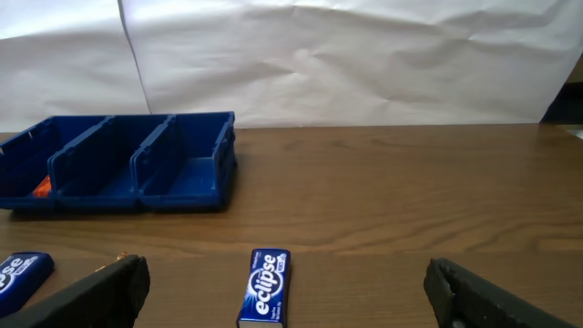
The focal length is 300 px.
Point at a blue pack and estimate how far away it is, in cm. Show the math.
Location: (264, 308)
Edges: (247, 287), (287, 290)
Span in the image = √((287 − 247)² + (290 − 287)²) = 40 px
Physical span ≈ 3.5 cm
Depth = focal length × physical span / span in the image = 300 × 3.5 / 40 = 26.2 cm
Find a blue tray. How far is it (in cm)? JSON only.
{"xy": [120, 160], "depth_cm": 48.3}
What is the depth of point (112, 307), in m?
0.079
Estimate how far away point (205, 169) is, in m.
0.477
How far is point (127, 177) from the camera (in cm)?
46.2
